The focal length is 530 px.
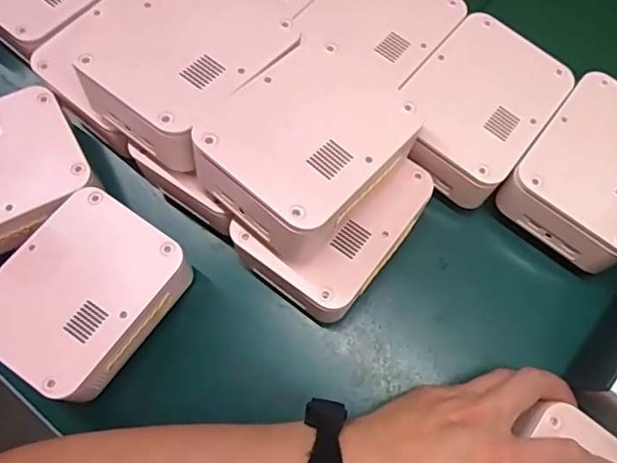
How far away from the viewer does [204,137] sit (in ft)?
1.026

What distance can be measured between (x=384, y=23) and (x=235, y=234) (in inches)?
7.76

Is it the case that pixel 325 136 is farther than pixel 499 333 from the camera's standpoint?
No

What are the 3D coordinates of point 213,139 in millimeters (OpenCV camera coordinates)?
(-55, -53, 314)

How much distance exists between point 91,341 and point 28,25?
24.6 cm

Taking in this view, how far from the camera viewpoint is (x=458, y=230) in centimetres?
42.0

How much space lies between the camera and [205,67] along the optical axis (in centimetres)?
34.4

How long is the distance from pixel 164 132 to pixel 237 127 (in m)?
0.044

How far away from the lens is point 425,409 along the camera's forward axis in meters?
0.318

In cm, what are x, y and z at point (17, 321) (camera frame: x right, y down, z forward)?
(-19.5, 6.1, 36.8)

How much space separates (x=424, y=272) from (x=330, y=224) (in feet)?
0.410

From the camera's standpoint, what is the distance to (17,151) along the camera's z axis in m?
0.412

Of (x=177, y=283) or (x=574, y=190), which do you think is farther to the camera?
(x=177, y=283)

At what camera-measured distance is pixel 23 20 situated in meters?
0.421

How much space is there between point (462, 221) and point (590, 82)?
14.0 centimetres

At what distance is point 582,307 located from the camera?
0.389m

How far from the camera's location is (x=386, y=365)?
1.284 feet

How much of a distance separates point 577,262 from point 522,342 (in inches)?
2.78

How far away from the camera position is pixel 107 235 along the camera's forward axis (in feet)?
1.262

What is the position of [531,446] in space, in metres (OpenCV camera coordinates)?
(0.127, 0.122, 0.291)
